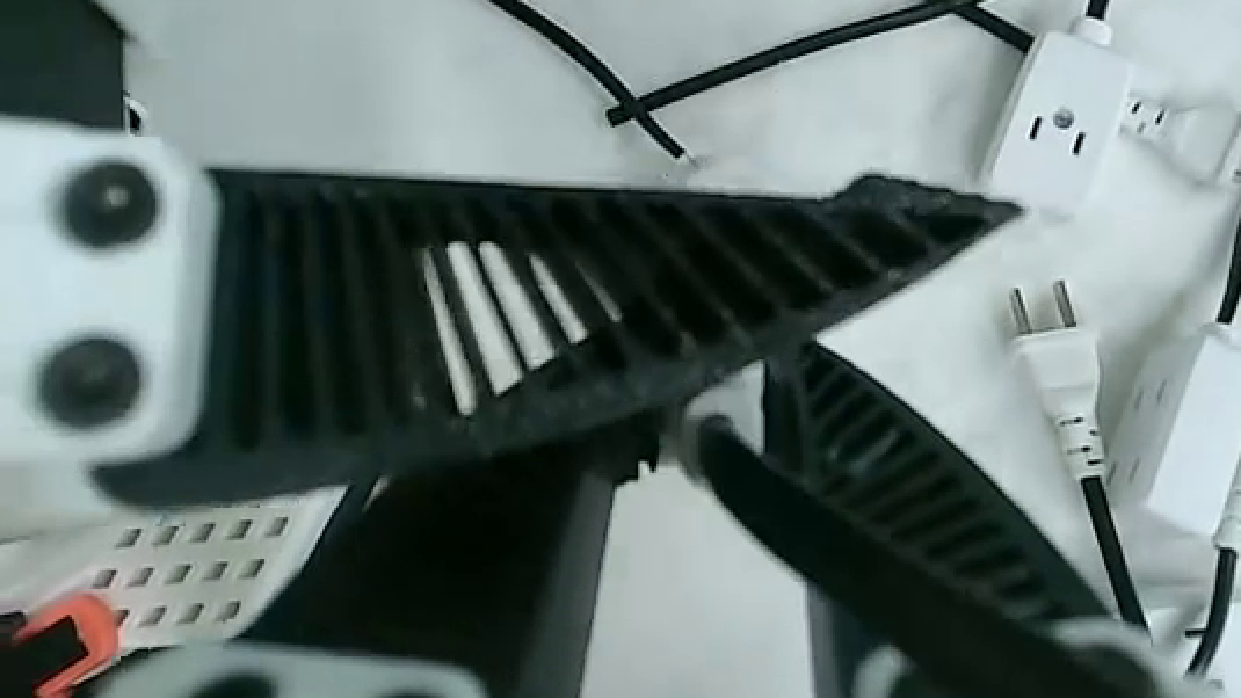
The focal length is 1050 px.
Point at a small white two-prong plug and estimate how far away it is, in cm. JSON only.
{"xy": [1058, 355], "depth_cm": 27.4}
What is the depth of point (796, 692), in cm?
26.5
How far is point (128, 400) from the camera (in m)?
0.062
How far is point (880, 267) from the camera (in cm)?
8.7
